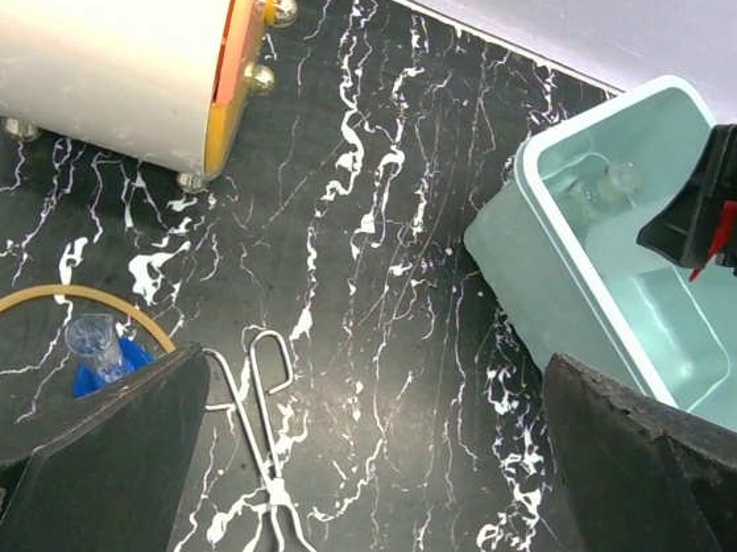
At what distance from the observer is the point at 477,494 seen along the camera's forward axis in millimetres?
469

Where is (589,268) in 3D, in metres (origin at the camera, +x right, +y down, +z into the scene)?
(0.152, -0.005, 0.387)

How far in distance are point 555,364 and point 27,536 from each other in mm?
113

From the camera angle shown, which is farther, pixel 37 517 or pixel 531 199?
pixel 531 199

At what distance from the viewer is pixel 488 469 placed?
1.568ft

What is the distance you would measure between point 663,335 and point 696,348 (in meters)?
0.033

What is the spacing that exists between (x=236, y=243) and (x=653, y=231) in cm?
33.3

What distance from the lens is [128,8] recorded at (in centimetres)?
26.8

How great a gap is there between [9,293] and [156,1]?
24.9cm

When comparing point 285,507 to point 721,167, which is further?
point 285,507

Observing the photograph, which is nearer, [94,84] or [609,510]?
[609,510]

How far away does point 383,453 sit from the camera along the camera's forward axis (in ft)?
1.488

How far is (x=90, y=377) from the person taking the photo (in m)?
0.392

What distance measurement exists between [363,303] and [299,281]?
57 millimetres

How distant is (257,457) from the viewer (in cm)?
41.5

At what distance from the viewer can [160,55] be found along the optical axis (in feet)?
0.928

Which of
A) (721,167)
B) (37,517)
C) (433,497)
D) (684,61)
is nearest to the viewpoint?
(37,517)

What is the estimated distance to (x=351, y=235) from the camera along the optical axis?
0.500 metres

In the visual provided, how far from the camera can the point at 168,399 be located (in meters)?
0.123

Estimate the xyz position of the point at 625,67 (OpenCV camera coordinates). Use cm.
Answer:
(29.7, -24.0, 65.5)

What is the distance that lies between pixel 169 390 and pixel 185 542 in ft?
1.061

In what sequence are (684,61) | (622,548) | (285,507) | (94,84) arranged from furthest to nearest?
(684,61) → (285,507) → (94,84) → (622,548)

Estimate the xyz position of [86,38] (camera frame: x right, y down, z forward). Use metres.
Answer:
(-0.137, -0.115, 0.281)
